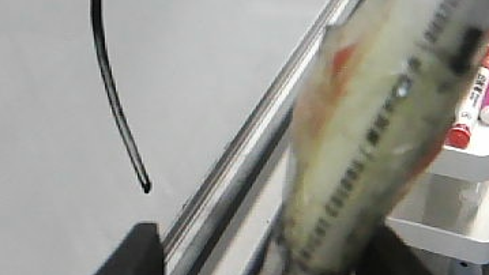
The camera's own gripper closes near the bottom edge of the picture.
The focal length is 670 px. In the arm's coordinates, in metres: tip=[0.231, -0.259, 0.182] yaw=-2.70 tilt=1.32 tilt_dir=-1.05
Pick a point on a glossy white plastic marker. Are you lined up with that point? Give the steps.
Glossy white plastic marker: pixel (391, 74)
Spot straight below the gripper: (258, 271)
Offset right in the picture ≈ 0.027 m
Offset up in the picture ≈ 0.001 m
Picture right, in the arm's axes = (cos(yaw), sin(yaw)) = (cos(-2.70), sin(-2.70)) = (-0.904, -0.427)
Picture up, in the arm's axes = (-sin(yaw), cos(yaw)) = (0.427, -0.904)
Move = offset right × picture right + offset up × picture up = 0.027 × (-0.904, -0.427) + 0.001 × (0.427, -0.904) = (-0.024, -0.012) m
Goal = tip + move = (0.231, -0.259) + (-0.024, -0.012) = (0.207, -0.271) m
Distance to move = √((-0.024)² + (-0.012)²) = 0.027 m
Lined up (within 0.02 m)? 0.027 ≥ 0.02, so no
